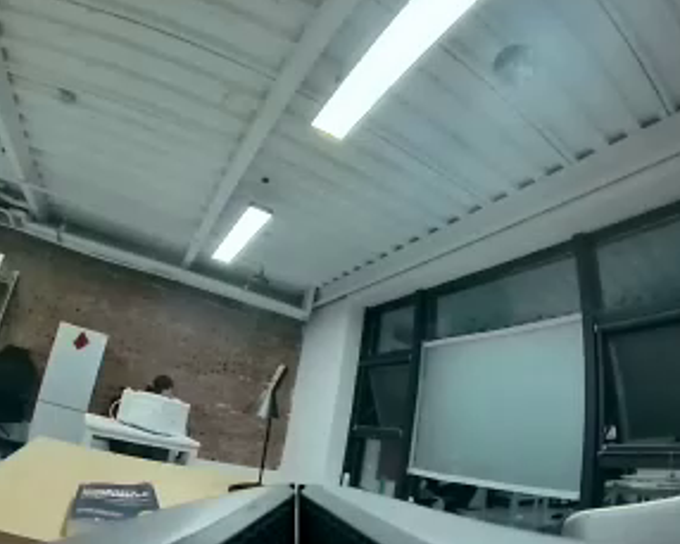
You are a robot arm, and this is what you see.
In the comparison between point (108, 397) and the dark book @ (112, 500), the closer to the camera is the dark book @ (112, 500).
